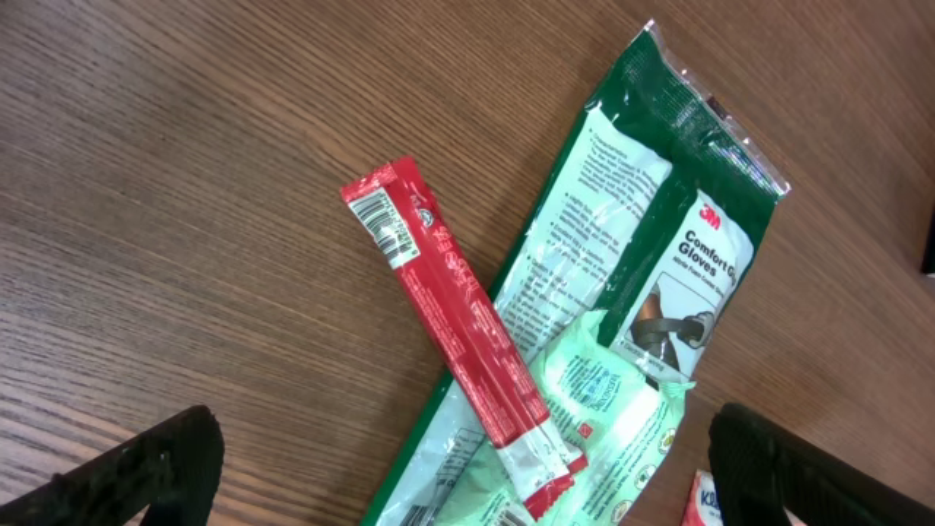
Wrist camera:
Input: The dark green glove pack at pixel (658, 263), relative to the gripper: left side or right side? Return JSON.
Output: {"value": "right"}
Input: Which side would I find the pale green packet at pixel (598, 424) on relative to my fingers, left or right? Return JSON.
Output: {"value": "right"}
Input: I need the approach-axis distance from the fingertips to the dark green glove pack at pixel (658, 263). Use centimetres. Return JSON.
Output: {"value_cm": 13.9}
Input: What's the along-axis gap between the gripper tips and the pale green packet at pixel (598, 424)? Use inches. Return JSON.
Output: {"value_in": 3.2}
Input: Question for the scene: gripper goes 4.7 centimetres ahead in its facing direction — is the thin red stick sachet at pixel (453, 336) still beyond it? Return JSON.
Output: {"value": true}
